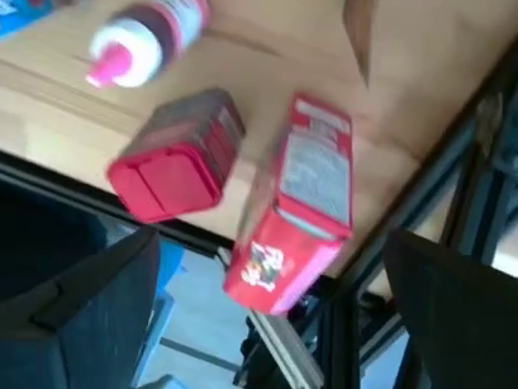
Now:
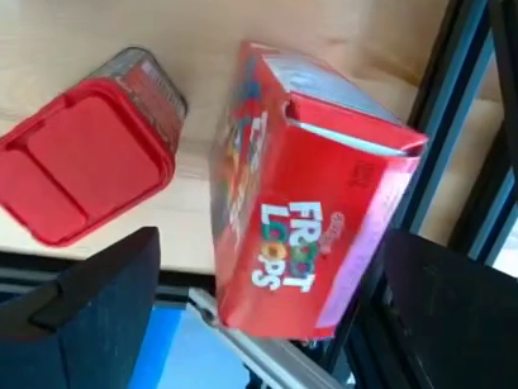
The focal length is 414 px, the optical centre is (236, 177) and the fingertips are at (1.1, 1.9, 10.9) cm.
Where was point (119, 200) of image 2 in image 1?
[185, 208]
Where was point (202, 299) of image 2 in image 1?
[225, 256]
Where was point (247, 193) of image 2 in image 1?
[256, 222]
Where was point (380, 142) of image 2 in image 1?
[323, 230]
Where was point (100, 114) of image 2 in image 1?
[184, 165]
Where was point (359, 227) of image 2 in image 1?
[302, 269]
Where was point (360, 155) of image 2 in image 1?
[308, 235]
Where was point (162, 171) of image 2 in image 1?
[214, 198]
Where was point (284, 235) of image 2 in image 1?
[261, 260]
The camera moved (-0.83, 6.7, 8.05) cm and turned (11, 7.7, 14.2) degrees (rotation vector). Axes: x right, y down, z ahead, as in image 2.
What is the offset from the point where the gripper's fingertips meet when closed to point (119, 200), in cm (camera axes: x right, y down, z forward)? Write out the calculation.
Same point in image 1: (185, 208)
Lens distortion: small
Without the rotation = (185, 208) rotated by (-11, -7.7, -14.2) degrees = (145, 311)
Parallax in y = 311 - 200 = 111 px
Pixels from centre = 311 - 177 = 134 px
Depth = (focal length * move down - pixels from centre * move ahead) / parallax = (414 * 6.7 - 134 * 8.05) / 111 = (2773.8 - 1078.7) / 111 = 1695.1 / 111 = 15.3 cm
Right of the camera = (x - centre x) * depth / focal length = (119 - 236) * 15.3 / 414 = -4.3 cm
Down from the camera = (y - centre y) * depth / focal length = (200 - 177) * 15.3 / 414 = 0.9 cm
Offset = (right, down, depth) - fingertips = (-4.3, 0.9, 15.3) - (1.1, 1.9, 10.9) = (-5.4, -1.0, 4.4) cm
Would closing now pinch that exact spot? no
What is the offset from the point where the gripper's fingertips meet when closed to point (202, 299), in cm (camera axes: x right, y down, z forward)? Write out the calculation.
Same point in image 1: (225, 256)
Lens distortion: small
Without the rotation = (225, 256) rotated by (-11, -7.7, -14.2) degrees = (198, 351)
Parallax in y = 351 - 299 = 52 px
Pixels from centre = 351 - 177 = 174 px
Depth = (focal length * move down - pixels from centre * move ahead) / parallax = (414 * 6.7 - 174 * 8.05) / 52 = (2773.8 - 1400.7) / 52 = 1373.1 / 52 = 26.4 cm
Right of the camera = (x - centre x) * depth / focal length = (202 - 236) * 26.4 / 414 = -2.2 cm
Down from the camera = (y - centre y) * depth / focal length = (299 - 177) * 26.4 / 414 = 7.8 cm
Offset = (right, down, depth) - fingertips = (-2.2, 7.8, 26.4) - (1.1, 1.9, 10.9) = (-3.3, 5.9, 15.5) cm
Would closing now pinch that exact spot? no
